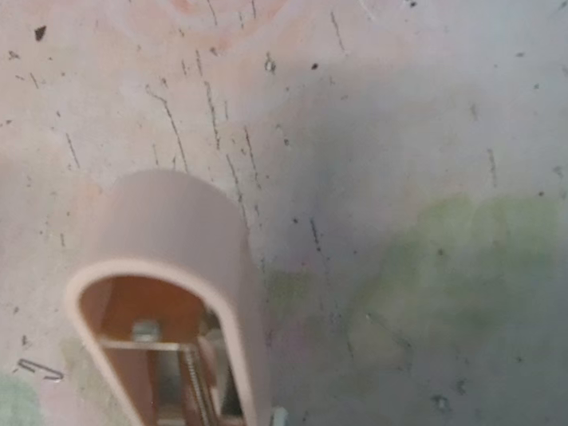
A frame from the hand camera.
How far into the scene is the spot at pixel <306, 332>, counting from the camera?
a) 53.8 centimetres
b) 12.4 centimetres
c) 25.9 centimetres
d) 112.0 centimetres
b
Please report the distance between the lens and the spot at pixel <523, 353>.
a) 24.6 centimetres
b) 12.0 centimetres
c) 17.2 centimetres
b
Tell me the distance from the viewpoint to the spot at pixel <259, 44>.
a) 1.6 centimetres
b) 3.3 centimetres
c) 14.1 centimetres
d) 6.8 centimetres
c
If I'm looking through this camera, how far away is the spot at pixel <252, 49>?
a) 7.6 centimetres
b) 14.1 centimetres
b
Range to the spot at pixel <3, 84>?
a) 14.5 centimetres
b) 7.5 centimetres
a
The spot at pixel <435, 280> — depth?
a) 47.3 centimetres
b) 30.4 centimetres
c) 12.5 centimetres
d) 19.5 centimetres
c
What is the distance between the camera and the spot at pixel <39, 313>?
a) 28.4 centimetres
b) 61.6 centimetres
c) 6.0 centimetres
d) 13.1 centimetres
d
